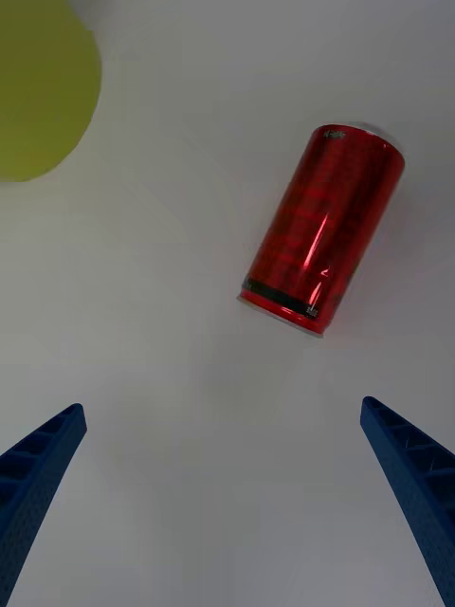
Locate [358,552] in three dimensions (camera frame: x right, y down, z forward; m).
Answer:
(0.070, 0.131, 0.195)

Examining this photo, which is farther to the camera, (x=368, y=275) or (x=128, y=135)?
(x=128, y=135)

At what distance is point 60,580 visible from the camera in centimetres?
27.2

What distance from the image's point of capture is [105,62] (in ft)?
1.023

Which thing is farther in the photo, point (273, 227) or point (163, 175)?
point (163, 175)

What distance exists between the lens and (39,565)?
282 mm

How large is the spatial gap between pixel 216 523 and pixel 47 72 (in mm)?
323

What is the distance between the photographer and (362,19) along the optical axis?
0.232 meters

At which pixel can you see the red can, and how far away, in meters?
[322, 228], 0.181 meters

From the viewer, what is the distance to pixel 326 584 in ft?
0.654

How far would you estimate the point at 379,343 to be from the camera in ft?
0.672

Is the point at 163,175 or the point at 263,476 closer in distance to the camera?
the point at 263,476

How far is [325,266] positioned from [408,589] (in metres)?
0.166

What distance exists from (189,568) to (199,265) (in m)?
0.193

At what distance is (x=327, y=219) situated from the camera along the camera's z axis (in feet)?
0.591

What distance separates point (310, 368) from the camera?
21.6 centimetres

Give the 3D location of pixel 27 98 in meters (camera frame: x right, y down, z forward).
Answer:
(-0.139, -0.145, 0.258)

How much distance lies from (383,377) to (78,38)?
322 millimetres
